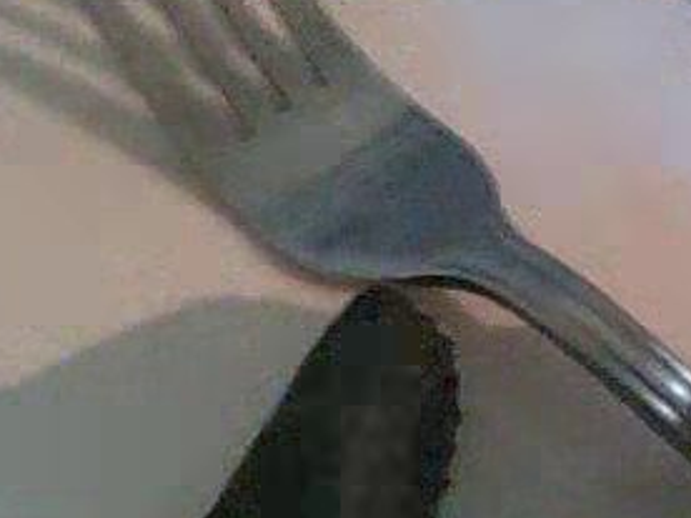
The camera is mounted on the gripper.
Measure the straight-line distance from the fork at <326, 161> to pixel <389, 111>. I need it in inches. Just the number.
0.4

Is the fork at <326, 161> less than 2 inches from the camera?
No

what is distance of pixel <254, 56> to the camera
I need it in inches. Just the number.
4.9

Estimate how far pixel <254, 56> lies from pixel <33, 501> in the physical scene. I need it in inches. Just the number.
2.2

Guess how far pixel <389, 111> is from the lens. I need it in inches. Just the number.
4.6

I'm checking: pixel <131, 248> further than 3.5 inches from the camera?
Yes

What's farther from the viewpoint: pixel <33, 501> or pixel <289, 61>?
pixel <289, 61>

How far is pixel <359, 241> from where the picture was taken (inches)? Just the number.
4.3

